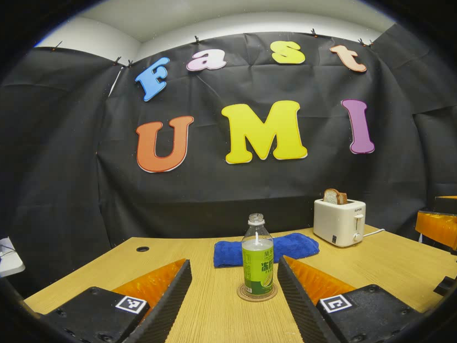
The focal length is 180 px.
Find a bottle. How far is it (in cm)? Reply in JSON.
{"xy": [257, 242], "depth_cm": 28.5}
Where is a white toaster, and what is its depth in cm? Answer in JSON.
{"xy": [340, 219], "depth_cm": 46.1}
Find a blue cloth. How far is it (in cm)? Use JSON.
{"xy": [296, 246], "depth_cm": 48.3}
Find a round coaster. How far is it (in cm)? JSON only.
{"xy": [254, 299], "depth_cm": 27.1}
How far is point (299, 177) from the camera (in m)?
0.65
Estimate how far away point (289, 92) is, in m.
0.66
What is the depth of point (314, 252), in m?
0.45
